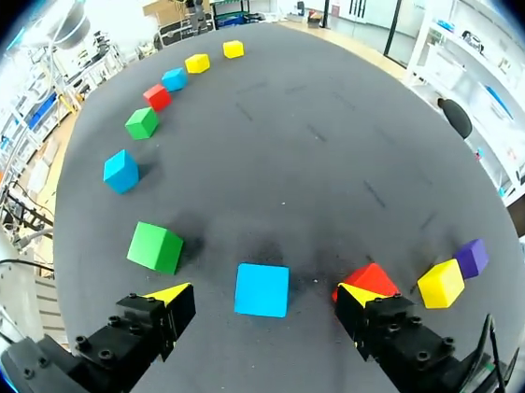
[request] How wide does the blue cube measure?
A. 3cm
B. 7cm
C. 4cm
[reply] A
